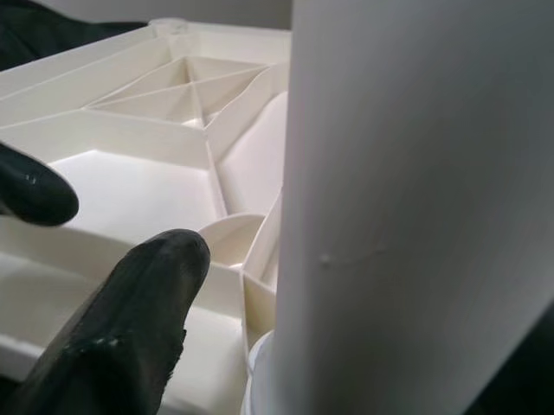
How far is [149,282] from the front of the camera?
67mm

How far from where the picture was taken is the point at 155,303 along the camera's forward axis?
0.215ft

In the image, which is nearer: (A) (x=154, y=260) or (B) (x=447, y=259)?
(B) (x=447, y=259)

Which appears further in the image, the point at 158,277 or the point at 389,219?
the point at 158,277

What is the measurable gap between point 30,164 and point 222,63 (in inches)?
11.58

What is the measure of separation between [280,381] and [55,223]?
8.9cm

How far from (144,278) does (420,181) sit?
2.12 inches

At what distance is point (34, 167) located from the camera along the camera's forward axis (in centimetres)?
10.4

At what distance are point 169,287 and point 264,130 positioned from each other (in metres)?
0.215

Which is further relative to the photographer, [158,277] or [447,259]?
[158,277]

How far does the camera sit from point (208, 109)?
0.293m

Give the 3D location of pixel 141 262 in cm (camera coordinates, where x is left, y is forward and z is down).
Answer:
(2.8, 7.2, 1.3)

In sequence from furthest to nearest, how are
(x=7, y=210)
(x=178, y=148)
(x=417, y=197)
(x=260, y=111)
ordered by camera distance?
(x=260, y=111) > (x=178, y=148) > (x=7, y=210) > (x=417, y=197)

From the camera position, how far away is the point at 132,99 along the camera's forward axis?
27.1cm

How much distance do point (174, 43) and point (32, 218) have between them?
1.183 feet

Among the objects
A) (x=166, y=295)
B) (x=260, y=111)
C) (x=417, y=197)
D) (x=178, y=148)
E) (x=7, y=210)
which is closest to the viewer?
(x=417, y=197)

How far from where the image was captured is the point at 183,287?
77mm

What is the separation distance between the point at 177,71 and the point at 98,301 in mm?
326

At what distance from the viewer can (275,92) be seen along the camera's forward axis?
33.0 centimetres

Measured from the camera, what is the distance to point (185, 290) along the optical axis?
78 mm

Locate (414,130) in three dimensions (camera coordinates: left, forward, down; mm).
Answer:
(-23, 59, -12)

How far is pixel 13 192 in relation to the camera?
9.9cm

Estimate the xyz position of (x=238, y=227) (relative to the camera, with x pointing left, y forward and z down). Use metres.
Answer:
(0.018, 0.156, 0.012)
